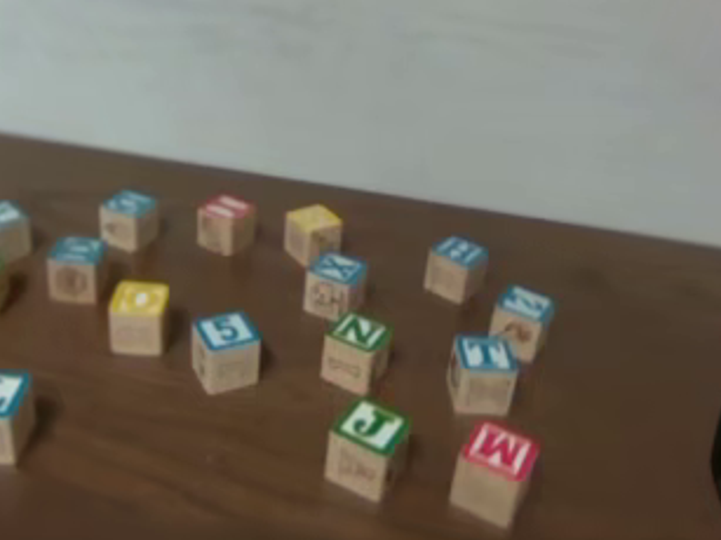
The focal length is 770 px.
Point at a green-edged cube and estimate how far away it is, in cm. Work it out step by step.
Pixel: (369, 435)
Edge pixels: (347, 489), (384, 408)
Size in pixels = sqrt((384 - 347)^2 + (489 - 408)^2) = 89 px
Real size: about 4.2 cm
Distance = focal length * real size / size in pixels = 770 * 4.2 / 89 = 36.3 cm
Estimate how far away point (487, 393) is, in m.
0.411
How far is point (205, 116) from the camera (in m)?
0.656
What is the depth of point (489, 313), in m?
0.506
